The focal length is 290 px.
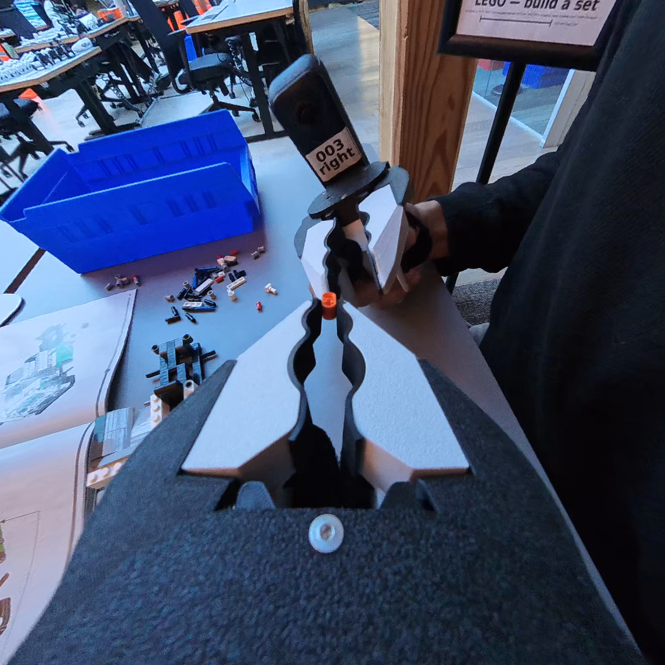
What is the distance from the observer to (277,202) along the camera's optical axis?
0.47m

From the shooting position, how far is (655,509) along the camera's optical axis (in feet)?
0.50

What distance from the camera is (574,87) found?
1661mm

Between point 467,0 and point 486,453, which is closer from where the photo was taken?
point 486,453

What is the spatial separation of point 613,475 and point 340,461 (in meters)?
0.17

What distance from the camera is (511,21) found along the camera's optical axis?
1.382ft

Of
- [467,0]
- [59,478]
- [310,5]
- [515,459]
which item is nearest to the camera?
[515,459]

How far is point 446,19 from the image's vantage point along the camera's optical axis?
0.46 metres

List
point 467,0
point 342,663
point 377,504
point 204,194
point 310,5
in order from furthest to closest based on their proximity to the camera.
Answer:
1. point 310,5
2. point 467,0
3. point 204,194
4. point 377,504
5. point 342,663

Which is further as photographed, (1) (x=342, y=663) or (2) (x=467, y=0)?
(2) (x=467, y=0)

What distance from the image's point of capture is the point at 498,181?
334mm

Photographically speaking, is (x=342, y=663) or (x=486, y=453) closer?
(x=342, y=663)

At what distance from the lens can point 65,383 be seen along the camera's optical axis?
0.29m

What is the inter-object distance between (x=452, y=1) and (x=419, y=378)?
64.8 centimetres

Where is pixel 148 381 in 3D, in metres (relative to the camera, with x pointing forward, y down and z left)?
(0.292, 0.051, 0.188)

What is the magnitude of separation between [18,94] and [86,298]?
128.25 inches

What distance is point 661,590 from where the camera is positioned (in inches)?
5.84

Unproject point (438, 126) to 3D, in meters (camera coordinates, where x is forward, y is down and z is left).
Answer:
(0.689, -0.491, -0.255)

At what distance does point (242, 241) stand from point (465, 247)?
301 millimetres

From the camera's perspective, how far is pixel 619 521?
0.557 feet

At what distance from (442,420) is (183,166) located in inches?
23.97

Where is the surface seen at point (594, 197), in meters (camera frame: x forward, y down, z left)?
(0.178, -0.083, -0.163)

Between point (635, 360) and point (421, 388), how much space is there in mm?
158
